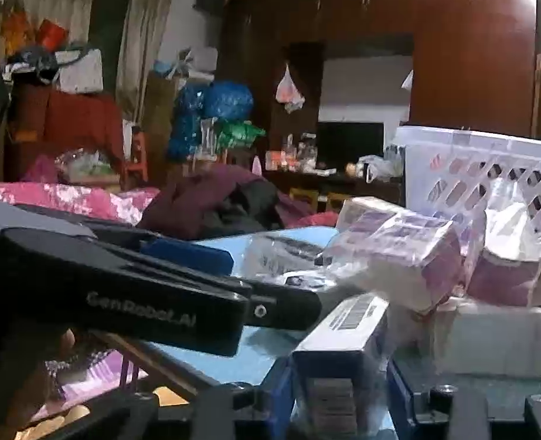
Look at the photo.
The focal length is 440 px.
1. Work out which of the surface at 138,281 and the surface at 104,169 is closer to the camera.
surface at 138,281
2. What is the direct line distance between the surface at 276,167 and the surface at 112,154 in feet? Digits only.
4.3
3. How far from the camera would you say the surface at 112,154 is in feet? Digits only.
10.9
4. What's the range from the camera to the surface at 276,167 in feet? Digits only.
11.2
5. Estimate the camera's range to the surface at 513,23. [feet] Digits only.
6.9
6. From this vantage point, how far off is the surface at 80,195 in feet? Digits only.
5.5
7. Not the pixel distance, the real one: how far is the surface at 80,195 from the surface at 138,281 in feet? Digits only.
5.7
